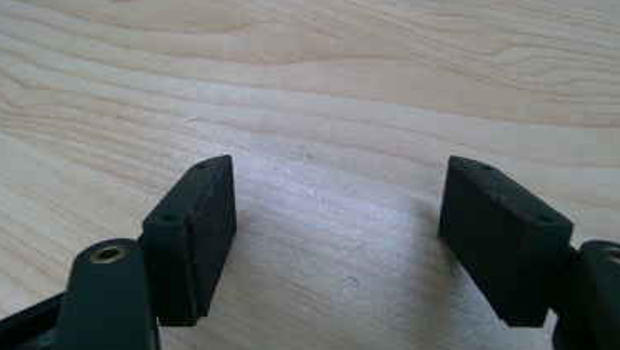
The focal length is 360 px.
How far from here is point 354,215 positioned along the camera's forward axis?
10.6 cm

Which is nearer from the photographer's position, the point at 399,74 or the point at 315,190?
the point at 315,190

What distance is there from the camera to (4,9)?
151mm

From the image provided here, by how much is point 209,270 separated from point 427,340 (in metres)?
0.057

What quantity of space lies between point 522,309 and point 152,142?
111 millimetres

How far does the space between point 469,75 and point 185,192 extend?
11.1 centimetres

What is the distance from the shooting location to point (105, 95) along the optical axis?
12.8 cm

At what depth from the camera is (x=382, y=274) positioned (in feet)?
0.323

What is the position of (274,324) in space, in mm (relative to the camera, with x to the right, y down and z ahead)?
(-9, 38, 93)

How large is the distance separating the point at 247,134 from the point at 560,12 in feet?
0.459

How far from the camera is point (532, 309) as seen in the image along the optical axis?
0.211 feet

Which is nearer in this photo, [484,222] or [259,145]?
[484,222]

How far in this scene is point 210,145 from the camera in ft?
0.387

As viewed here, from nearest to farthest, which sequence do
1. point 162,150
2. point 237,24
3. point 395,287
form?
point 395,287
point 162,150
point 237,24

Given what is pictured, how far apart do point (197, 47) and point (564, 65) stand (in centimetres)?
14.0

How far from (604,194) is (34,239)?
0.170 m

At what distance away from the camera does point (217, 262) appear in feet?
0.261

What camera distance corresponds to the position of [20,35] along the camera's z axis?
0.143 meters

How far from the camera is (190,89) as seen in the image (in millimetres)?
130

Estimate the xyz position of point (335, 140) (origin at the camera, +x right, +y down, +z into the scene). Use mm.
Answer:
(8, -11, 119)

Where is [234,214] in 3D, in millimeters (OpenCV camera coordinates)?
(-22, 11, 103)

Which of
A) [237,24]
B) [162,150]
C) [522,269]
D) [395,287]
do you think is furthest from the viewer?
[237,24]
